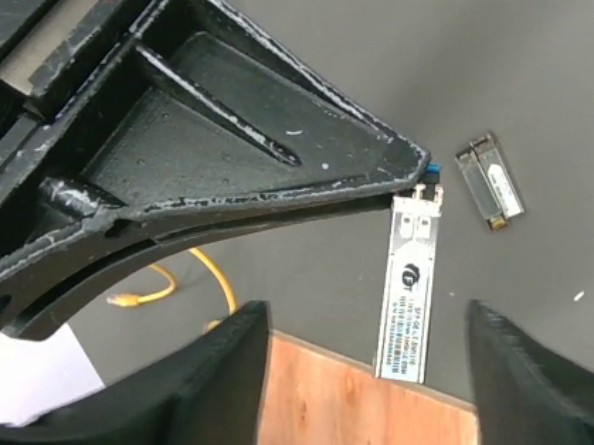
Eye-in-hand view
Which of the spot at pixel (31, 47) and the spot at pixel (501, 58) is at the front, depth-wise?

The spot at pixel (31, 47).

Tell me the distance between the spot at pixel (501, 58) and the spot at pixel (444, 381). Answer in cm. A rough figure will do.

24 centimeters.

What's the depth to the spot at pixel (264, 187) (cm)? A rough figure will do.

15 centimeters.

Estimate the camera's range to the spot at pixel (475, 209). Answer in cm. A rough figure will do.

37 centimeters.

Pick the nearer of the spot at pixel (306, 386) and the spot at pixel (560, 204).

The spot at pixel (560, 204).

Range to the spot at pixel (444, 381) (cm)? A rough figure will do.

41 centimeters.

